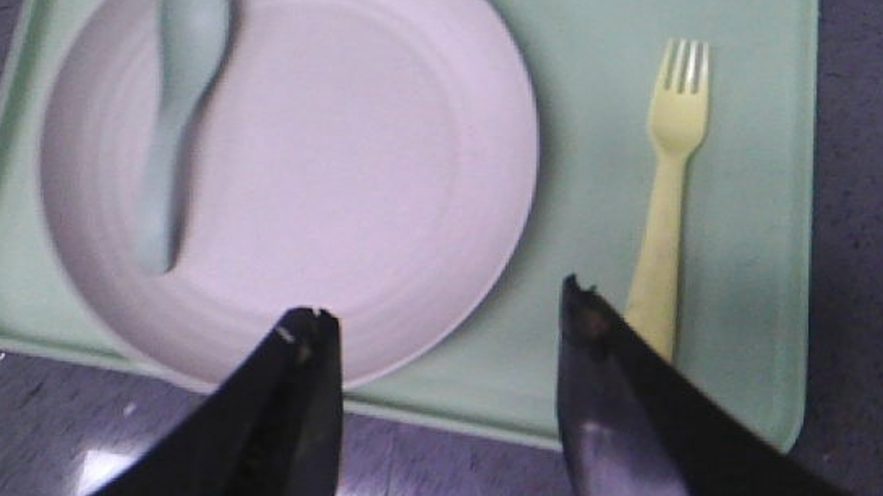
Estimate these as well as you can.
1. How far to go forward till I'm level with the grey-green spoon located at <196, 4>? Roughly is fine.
Close to 0.29 metres.
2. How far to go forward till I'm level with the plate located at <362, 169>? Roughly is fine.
Close to 0.25 metres.
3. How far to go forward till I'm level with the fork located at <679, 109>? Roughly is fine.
Close to 0.25 metres.
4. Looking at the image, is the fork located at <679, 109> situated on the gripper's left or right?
Looks like right.
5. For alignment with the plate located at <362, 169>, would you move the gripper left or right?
The plate located at <362, 169>? left.
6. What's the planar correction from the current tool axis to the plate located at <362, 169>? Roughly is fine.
Go 0.04 metres left and 0.07 metres down.
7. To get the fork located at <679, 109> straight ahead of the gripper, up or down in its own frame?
The gripper should go down.
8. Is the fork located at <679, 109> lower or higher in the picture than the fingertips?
The fork located at <679, 109> is higher in the picture.
